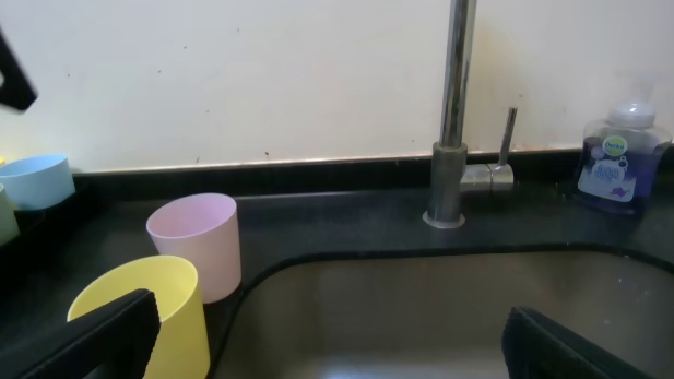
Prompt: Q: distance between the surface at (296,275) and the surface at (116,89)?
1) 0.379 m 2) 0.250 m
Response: 1

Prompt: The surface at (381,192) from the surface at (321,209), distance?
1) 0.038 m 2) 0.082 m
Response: 2

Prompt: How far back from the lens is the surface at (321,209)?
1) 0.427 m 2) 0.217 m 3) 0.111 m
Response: 1

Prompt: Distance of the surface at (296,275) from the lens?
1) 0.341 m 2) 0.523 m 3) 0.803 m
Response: 1

